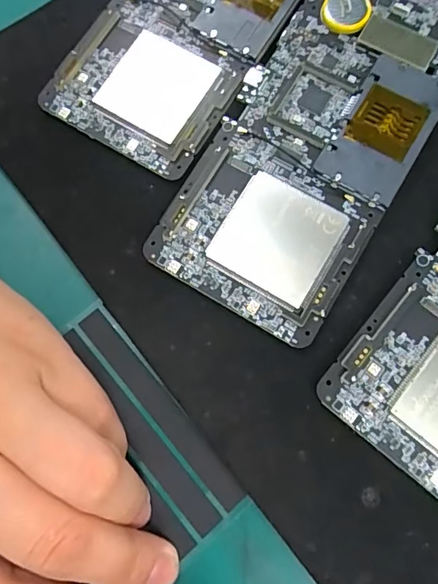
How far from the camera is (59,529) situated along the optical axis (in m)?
0.129

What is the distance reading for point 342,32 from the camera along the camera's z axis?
0.178m

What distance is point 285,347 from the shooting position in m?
0.167

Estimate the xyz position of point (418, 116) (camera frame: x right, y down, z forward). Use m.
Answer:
(0.076, -0.067, 0.168)

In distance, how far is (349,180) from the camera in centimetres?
16.9

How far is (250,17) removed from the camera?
0.603 ft

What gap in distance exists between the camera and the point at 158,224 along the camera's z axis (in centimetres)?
17.6

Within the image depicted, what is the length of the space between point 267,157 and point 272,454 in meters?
0.110

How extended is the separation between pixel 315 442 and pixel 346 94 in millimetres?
132

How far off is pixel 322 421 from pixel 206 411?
4.1 cm

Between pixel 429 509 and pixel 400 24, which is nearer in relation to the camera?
pixel 429 509

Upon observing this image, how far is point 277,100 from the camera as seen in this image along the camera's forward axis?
0.179 metres

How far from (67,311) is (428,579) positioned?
15.7 cm

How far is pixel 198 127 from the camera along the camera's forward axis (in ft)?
0.592

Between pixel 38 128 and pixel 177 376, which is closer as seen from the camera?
pixel 177 376

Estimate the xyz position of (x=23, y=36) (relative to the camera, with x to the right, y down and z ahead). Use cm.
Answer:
(-8.9, -11.6, 20.5)

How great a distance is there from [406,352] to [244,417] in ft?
0.202

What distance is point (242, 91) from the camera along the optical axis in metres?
0.181

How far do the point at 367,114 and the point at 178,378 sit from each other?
0.123 m

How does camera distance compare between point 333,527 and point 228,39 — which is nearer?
point 333,527

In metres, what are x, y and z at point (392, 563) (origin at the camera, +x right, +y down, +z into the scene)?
(0.057, 0.089, 0.154)
